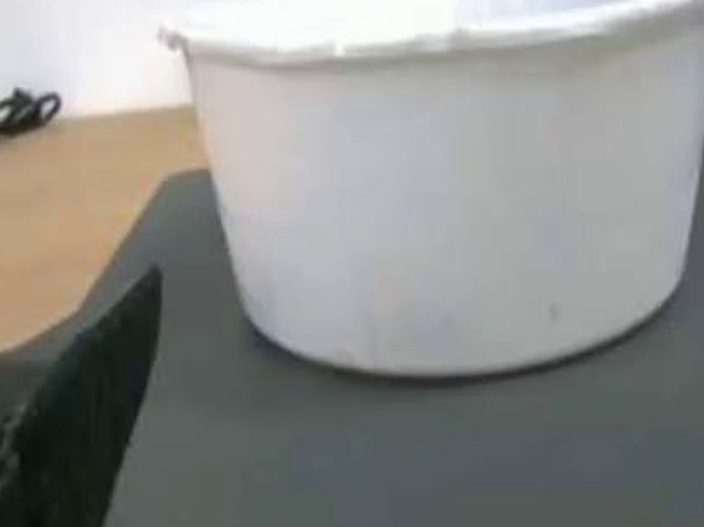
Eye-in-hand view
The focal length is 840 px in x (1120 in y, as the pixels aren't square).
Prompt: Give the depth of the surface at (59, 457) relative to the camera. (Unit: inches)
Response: 4 in

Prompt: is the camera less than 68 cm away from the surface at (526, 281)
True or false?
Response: true

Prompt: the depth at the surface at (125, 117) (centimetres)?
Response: 81 cm

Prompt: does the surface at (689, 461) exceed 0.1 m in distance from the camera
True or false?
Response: true

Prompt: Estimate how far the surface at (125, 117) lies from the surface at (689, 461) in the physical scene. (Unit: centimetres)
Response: 67 cm

